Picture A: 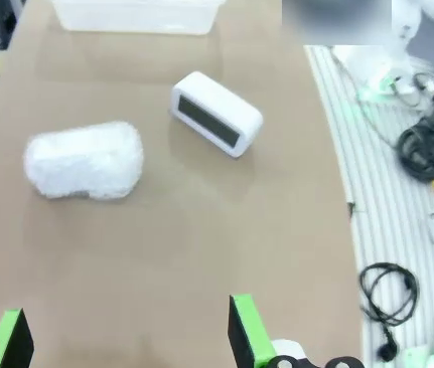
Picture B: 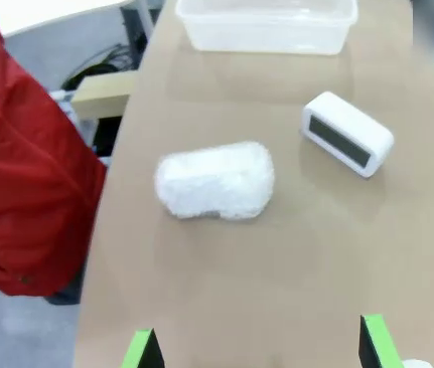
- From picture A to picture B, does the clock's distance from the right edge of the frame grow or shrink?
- Shrink.
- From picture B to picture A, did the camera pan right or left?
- Right.
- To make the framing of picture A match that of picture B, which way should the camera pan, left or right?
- Left.
